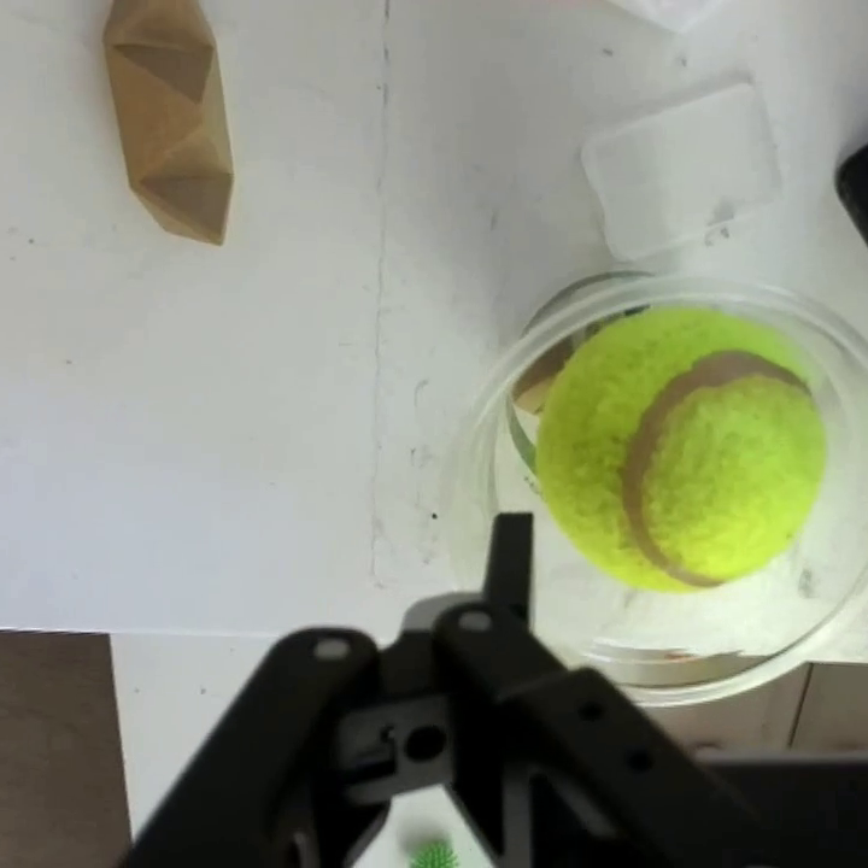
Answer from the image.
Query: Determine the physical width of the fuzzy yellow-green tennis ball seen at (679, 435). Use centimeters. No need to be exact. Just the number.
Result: 6
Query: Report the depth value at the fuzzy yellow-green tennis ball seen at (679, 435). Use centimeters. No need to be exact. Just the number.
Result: 17
